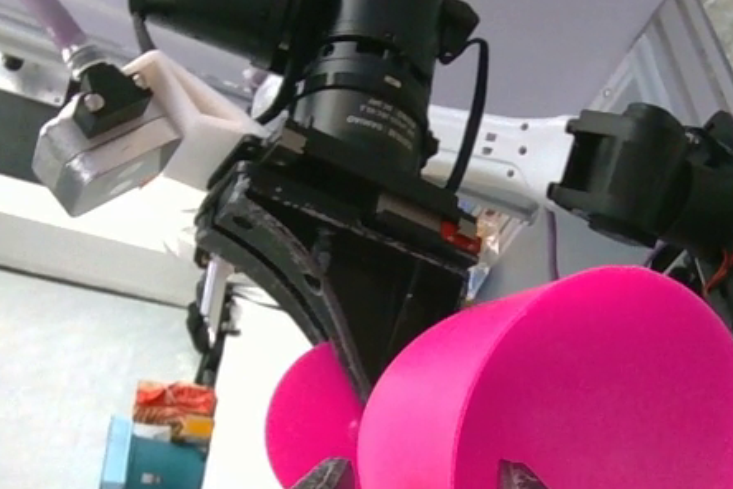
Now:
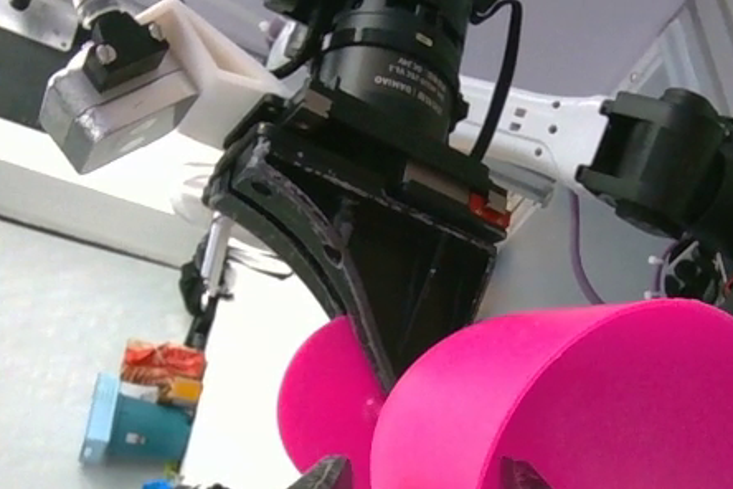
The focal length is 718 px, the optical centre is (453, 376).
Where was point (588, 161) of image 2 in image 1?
[558, 178]
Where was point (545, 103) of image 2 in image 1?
[514, 126]
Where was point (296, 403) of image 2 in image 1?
[284, 428]
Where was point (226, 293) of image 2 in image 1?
[233, 329]
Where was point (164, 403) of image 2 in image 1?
[177, 442]
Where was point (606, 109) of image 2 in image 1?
[572, 128]
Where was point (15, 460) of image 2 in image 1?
out of view
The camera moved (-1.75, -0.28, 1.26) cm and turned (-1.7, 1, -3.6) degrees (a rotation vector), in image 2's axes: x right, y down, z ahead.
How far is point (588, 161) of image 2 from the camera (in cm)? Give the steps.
Match in image 1: (558, 178)
Lens distortion: small
Without the rotation = (558, 178) rotated by (1.7, -1, 3.6) degrees = (559, 162)
Shift in x = 559 − 588 = -29 px
Pixels from centre = 559 − 453 = 106 px
Depth = (focal length × move right − pixels from centre × move ahead) ÷ shift = (718 × (-1.75) − 106 × 1.26) ÷ (-29) = (-1256.5 − 133.56) ÷ (-29) = -1390.06 ÷ (-29) = 47.9 cm
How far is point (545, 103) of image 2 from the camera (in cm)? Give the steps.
Match in image 1: (514, 126)
Lens distortion: small
Without the rotation = (514, 126) rotated by (1.7, -1, 3.6) degrees = (518, 106)
Shift in x = 518 − 545 = -27 px
Pixels from centre = 518 − 453 = 65 px
Depth = (focal length × move right − pixels from centre × move ahead) ÷ shift = (718 × (-1.75) − 65 × 1.26) ÷ (-27) = (-1256.5 − 81.9) ÷ (-27) = -1338.4 ÷ (-27) = 49.6 cm
